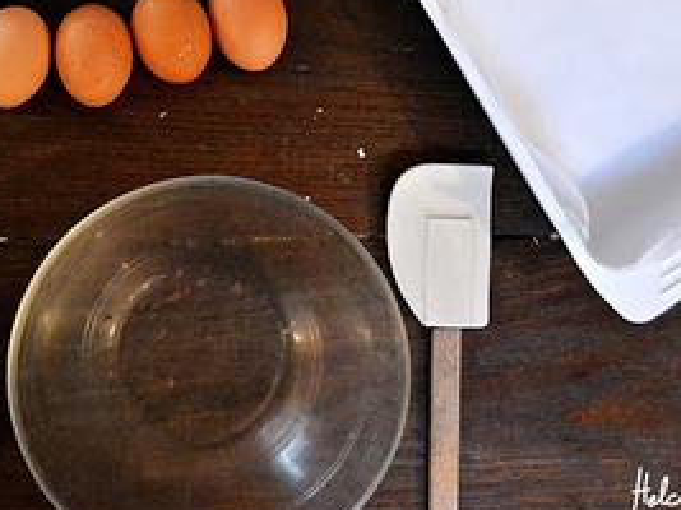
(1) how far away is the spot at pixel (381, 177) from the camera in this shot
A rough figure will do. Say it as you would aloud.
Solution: one hundred three centimetres
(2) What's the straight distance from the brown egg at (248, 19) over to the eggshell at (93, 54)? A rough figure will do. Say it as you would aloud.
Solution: nine centimetres
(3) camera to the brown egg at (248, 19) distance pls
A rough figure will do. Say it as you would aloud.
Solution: one hundred centimetres
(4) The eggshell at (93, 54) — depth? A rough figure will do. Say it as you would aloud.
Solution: ninety-nine centimetres
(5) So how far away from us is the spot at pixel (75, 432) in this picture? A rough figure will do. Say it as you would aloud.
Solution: ninety-seven centimetres
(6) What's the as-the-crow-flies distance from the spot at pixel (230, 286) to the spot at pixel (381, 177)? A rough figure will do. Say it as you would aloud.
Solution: eleven centimetres
